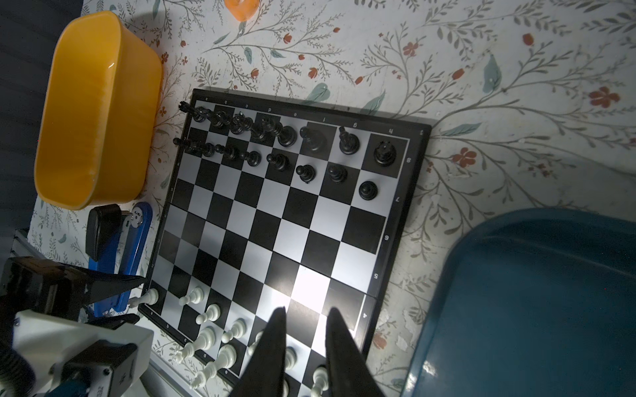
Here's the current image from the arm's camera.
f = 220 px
the white rook from gripper fingertips = 27.2 cm
L/R of the board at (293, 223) w.r.t. gripper = left
the board along-axis offset from the fingertips = 12.3 cm
